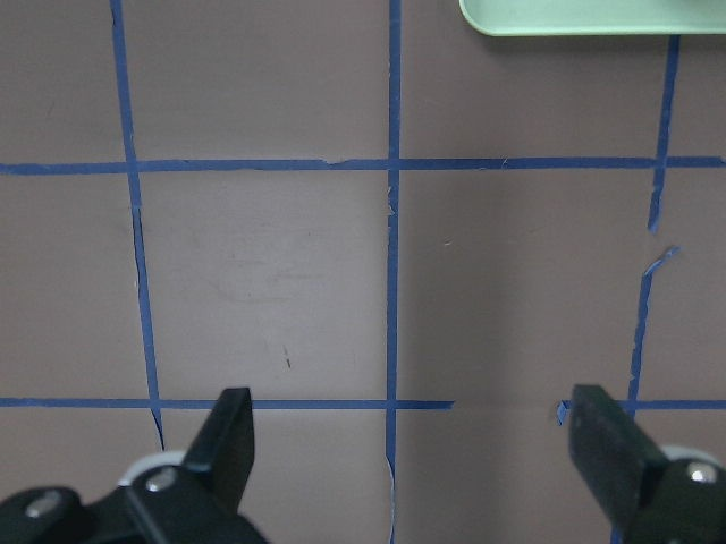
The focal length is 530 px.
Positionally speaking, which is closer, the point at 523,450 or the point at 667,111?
the point at 667,111

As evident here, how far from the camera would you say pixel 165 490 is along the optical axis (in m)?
0.096

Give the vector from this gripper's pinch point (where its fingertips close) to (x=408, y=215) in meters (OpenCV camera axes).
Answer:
(0.022, -0.089, 0.327)

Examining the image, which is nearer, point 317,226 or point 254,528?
point 254,528

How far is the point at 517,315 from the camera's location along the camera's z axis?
507mm

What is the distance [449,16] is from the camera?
448 mm

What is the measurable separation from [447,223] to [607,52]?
0.198 metres

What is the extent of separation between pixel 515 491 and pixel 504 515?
1.19 inches

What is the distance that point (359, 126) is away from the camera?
1.538ft

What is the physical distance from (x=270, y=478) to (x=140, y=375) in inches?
6.67

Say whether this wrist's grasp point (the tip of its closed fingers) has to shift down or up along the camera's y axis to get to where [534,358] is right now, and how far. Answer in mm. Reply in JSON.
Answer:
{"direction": "down", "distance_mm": 47}

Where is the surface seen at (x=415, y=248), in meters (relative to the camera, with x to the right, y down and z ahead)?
(0.040, -0.020, 0.493)

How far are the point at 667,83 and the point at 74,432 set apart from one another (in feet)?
2.152

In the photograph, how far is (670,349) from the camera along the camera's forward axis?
513mm

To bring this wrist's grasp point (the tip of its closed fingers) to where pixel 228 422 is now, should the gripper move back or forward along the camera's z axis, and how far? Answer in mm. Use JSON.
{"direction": "back", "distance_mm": 36}

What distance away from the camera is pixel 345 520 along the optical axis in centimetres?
56.1

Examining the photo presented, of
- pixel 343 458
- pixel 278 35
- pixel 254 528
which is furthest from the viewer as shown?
pixel 343 458

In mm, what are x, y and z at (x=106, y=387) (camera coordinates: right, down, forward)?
(-266, 117, 530)

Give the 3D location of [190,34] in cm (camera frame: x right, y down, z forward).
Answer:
(-15.6, -20.3, 45.4)

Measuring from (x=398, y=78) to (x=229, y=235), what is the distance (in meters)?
0.207

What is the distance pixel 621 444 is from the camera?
0.114 m

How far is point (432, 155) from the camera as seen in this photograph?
47.4 cm

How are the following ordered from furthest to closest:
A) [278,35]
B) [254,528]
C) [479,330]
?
[479,330]
[278,35]
[254,528]

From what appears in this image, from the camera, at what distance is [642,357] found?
51.5cm

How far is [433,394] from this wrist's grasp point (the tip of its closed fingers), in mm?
380

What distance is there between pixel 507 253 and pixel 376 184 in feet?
0.453

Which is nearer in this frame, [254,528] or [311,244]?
[254,528]
